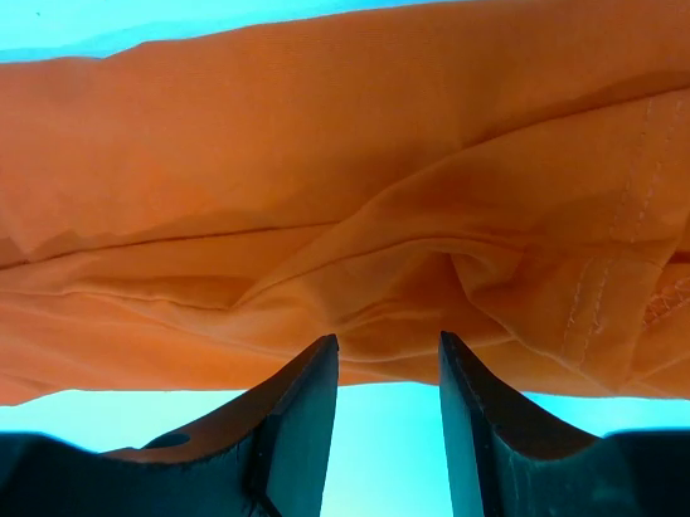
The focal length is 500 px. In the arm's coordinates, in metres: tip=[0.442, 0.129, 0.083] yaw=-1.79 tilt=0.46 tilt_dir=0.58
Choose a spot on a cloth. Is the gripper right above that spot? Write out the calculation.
Cloth: pixel (416, 200)
Spot straight below the gripper: (433, 266)
Gap right in the picture: about -0.008 m
Gap up in the picture: about 0.026 m
Picture right, in the arm's axes = (cos(yaw), sin(yaw)) = (cos(-1.79), sin(-1.79)) = (-0.217, -0.976)
Picture up, in the arm's axes = (-sin(yaw), cos(yaw)) = (0.976, -0.217)
Move = gap right * picture right + gap up * picture up = -0.008 * (-0.217, -0.976) + 0.026 * (0.976, -0.217) = (0.027, 0.002) m
Target = tip + move = (0.442, 0.129) + (0.027, 0.002) = (0.469, 0.131) m
Distance to move = sqrt(0.027^2 + 0.002^2) = 0.027 m
Lined up (within 0.02 m)? 0.027 >= 0.02, so no
